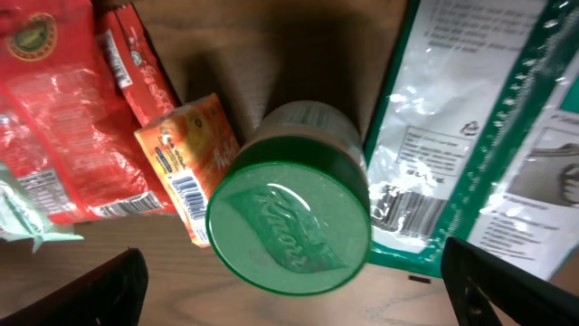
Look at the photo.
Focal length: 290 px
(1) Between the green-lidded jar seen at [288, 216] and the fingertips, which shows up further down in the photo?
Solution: The fingertips
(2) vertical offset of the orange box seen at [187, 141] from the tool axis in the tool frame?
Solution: Up by 2 cm
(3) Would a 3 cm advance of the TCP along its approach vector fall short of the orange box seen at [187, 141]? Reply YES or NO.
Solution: YES
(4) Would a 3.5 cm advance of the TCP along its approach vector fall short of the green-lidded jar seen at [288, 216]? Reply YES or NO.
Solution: NO
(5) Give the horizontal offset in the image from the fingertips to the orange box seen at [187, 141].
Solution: Left by 5 cm
